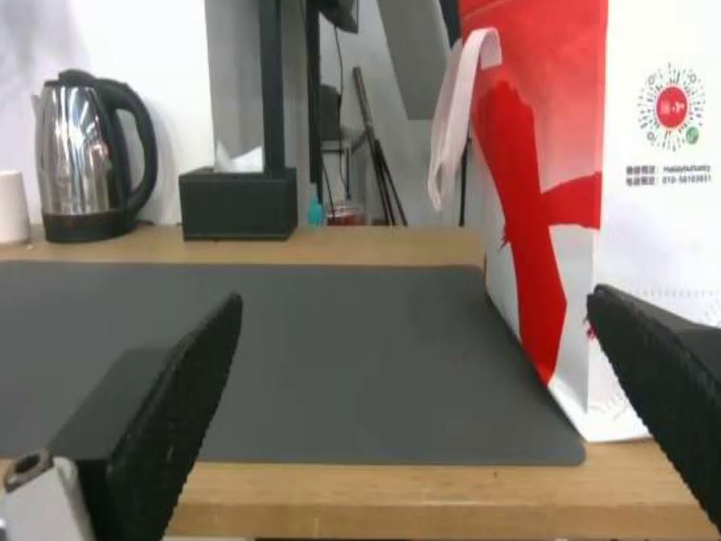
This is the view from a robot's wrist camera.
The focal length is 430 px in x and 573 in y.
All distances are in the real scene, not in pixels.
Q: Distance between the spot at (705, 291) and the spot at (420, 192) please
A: about 306.8 cm
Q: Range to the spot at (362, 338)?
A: about 48.1 cm
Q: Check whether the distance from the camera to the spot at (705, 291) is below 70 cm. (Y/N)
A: Y
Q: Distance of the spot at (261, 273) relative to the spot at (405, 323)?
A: about 26.8 cm
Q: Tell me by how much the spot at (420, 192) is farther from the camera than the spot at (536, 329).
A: about 295.7 cm
